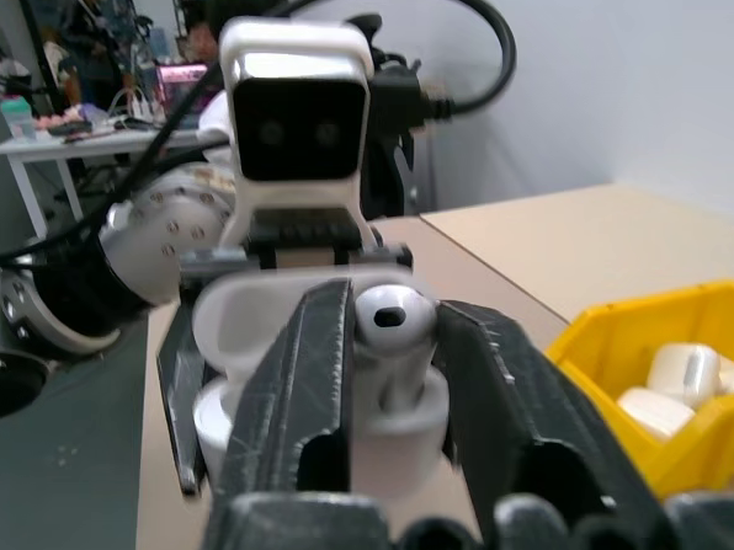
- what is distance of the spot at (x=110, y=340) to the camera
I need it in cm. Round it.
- 27 centimeters.
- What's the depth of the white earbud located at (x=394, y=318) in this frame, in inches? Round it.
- 4 inches.
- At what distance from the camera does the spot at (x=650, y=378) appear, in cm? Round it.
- 34 centimeters.
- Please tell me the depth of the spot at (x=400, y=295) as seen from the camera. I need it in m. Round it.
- 0.10 meters.
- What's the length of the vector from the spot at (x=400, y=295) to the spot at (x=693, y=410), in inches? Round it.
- 12 inches.
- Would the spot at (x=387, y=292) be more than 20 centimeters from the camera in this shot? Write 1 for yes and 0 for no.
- 0
